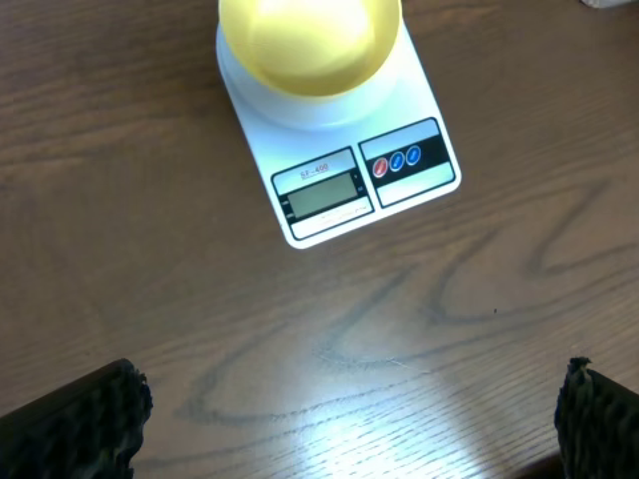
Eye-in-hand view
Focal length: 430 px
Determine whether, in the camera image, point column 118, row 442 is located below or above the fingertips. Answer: below
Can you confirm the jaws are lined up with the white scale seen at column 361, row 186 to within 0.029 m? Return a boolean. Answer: false
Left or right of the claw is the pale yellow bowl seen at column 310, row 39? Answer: left
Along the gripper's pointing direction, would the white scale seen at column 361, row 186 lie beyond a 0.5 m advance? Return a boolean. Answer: false
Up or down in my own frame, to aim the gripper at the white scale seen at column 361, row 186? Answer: down
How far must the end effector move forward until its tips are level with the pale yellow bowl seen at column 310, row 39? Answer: roughly 0.284 m
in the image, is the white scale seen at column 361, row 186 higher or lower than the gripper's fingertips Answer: higher
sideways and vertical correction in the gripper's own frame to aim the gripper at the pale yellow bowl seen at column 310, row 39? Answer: left 0.035 m, up 0.065 m
